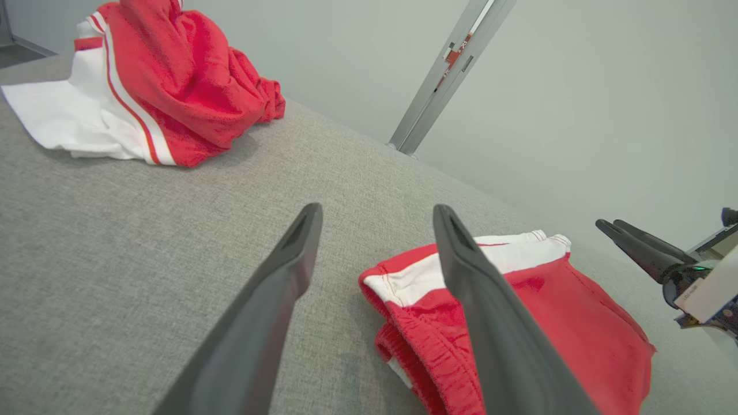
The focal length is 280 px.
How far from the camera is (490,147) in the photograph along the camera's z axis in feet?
2.335

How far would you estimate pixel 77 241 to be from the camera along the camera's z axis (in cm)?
14.3

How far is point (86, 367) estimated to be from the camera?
0.113 metres

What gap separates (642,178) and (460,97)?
54.4cm

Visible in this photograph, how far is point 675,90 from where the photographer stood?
1.935 ft

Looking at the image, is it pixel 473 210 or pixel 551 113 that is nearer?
pixel 473 210

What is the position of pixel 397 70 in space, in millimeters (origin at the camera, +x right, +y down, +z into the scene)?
(62, -285, 624)

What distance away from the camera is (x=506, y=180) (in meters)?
0.761

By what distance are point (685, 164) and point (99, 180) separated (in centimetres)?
111.0

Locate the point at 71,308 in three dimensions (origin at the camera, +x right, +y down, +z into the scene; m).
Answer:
(-0.139, 0.051, 0.124)

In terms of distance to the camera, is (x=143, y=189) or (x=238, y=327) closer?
(x=238, y=327)

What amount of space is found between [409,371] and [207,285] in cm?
12.1

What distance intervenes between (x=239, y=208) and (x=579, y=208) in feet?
2.984

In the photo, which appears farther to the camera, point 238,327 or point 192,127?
point 192,127

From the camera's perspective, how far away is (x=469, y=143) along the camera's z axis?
0.711m

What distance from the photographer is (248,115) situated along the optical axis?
0.691ft

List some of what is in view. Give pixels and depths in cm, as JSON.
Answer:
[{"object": "garment", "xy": [553, 312], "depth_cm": 26.5}, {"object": "waistband", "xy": [403, 340], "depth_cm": 15.6}]

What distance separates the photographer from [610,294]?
0.370 meters
